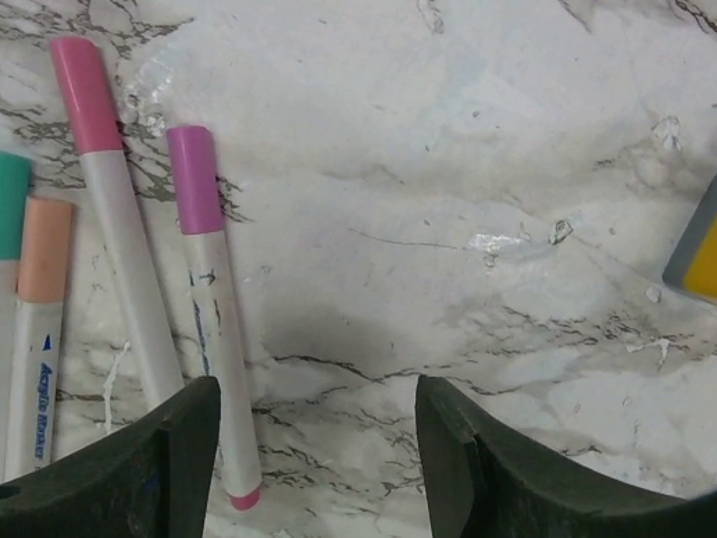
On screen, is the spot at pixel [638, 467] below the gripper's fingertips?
yes
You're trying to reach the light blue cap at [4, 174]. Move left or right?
left
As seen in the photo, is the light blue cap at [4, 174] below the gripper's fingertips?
no
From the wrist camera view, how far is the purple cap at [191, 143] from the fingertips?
3.0 in
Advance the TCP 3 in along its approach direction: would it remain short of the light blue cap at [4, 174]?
no
